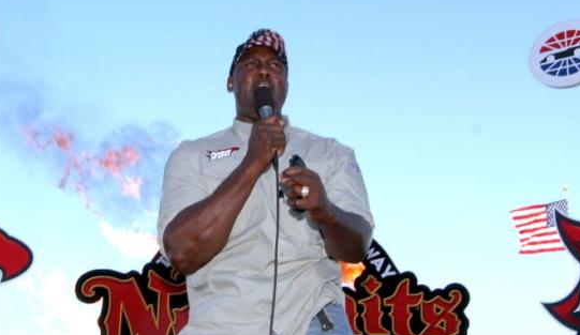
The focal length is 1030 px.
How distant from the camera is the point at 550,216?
14.8 m

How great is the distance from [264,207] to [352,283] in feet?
23.3

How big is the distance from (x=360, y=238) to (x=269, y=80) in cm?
58

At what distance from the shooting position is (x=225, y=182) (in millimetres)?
2661

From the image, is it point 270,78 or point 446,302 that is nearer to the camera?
point 270,78

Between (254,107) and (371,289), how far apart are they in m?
6.94

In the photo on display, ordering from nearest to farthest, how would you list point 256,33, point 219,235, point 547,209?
point 219,235 < point 256,33 < point 547,209

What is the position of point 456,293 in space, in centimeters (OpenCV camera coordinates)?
(158, 120, 986)

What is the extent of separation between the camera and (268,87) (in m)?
3.00

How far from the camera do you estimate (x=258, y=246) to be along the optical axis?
2.79m

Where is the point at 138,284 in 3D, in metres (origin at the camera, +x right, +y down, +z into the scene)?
(-1.40, 1.08, 9.45)

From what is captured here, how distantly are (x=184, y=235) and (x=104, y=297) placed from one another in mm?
6924

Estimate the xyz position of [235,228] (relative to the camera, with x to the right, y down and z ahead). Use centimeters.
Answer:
(-15, 17, 280)

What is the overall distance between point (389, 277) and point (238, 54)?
6.93 meters

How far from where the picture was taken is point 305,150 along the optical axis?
3002 mm

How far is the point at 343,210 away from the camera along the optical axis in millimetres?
2821

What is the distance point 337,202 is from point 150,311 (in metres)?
6.72

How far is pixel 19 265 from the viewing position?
9.84m

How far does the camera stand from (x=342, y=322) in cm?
277

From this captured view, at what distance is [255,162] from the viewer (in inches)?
105

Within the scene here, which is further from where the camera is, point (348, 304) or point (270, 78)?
point (348, 304)

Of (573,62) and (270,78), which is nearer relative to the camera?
(270,78)

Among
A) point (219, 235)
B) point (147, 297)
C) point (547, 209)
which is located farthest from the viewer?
point (547, 209)
